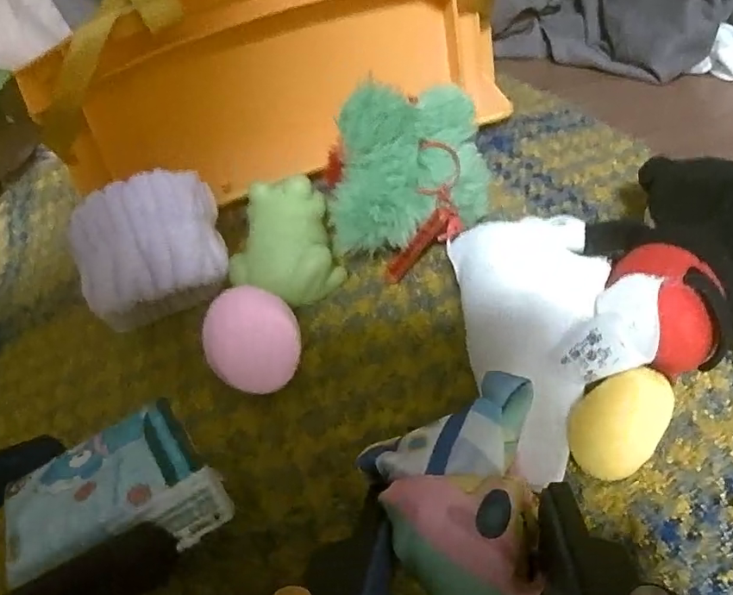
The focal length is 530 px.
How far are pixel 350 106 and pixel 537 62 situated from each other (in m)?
0.332

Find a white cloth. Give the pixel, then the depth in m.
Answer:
(528, 291), 0.166 m

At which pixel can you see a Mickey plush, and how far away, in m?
[700,256], 0.148 m

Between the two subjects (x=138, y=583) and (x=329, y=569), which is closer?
(x=329, y=569)

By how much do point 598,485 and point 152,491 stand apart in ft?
0.420

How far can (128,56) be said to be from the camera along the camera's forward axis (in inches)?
9.70

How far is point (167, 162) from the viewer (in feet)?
0.989

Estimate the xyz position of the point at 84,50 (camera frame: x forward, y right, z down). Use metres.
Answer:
(0.229, -0.152, -0.130)

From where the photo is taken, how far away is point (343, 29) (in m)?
0.279

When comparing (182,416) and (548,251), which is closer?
(548,251)

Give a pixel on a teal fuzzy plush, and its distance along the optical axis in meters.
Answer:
[408,170], 0.228 meters

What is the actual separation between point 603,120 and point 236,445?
0.319 metres

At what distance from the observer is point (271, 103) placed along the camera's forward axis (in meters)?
0.298

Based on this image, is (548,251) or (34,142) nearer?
(548,251)

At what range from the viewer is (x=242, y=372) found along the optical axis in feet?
0.613

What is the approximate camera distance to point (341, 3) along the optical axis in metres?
0.267

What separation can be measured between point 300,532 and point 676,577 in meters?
0.113

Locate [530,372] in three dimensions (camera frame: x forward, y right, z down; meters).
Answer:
(0.152, 0.049, 0.022)

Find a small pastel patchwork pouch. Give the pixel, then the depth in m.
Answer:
(460, 541), 0.092 m

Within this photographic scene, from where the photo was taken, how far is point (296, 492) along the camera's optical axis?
0.165 m

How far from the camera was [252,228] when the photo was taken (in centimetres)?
24.1
